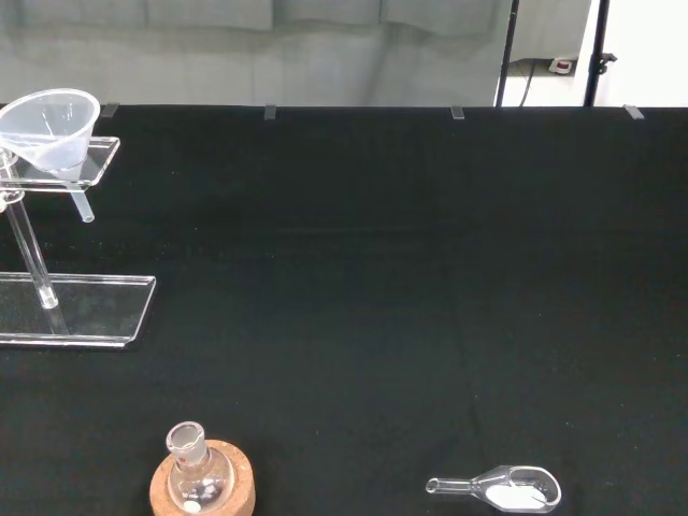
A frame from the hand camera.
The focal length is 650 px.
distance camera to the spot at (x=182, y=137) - 976 mm
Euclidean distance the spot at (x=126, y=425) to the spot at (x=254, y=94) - 1012 mm
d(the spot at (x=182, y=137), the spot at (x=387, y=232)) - 369 mm
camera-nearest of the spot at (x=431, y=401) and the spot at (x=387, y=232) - The spot at (x=431, y=401)
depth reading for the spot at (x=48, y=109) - 563 mm
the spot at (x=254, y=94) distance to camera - 1459 mm
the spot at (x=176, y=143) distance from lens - 962 mm
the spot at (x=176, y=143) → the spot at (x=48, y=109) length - 401 mm
